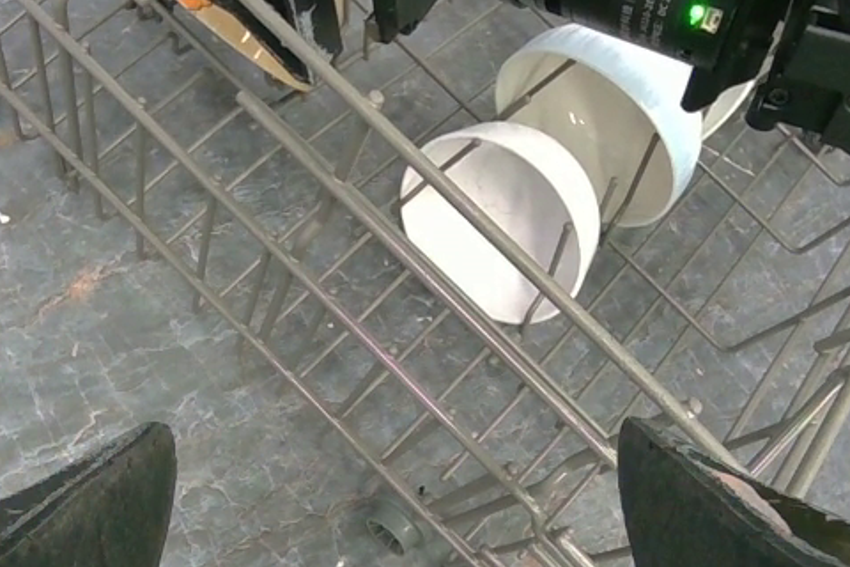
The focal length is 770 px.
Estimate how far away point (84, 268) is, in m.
0.411
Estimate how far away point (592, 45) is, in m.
0.374
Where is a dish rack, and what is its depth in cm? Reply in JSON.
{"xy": [742, 295], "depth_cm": 53.8}
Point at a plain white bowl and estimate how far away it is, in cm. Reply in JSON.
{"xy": [638, 87], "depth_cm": 36.8}
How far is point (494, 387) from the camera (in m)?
0.455
